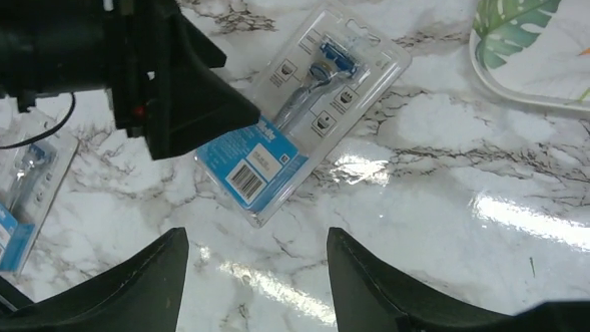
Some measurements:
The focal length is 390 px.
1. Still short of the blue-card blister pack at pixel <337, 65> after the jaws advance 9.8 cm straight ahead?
Yes
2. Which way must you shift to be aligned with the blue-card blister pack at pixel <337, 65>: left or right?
For the blue-card blister pack at pixel <337, 65>, it's right.
